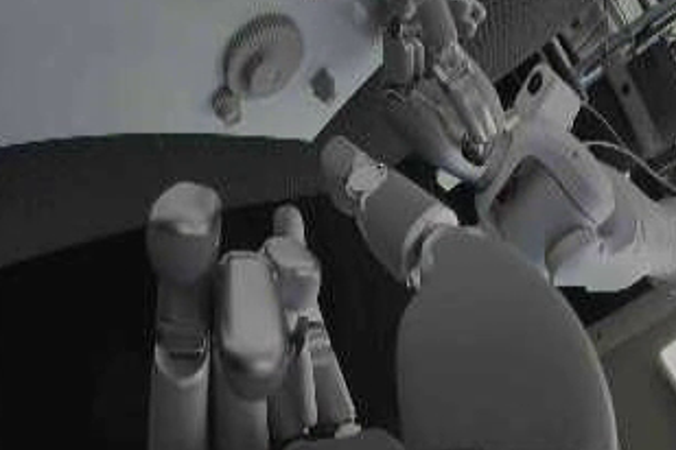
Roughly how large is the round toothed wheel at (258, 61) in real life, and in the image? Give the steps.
Actual span: about 5.8 cm
Endpoints: (231, 89), (296, 24)
Apparent span = sqrt((296 - 231)^2 + (89 - 24)^2) = 92 px
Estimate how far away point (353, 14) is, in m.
0.21
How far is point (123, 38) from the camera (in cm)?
10.9
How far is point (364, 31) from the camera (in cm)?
23.4
